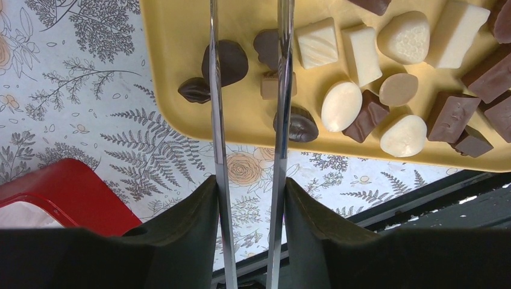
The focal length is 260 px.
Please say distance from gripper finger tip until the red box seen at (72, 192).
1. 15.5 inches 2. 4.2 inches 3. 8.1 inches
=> 3
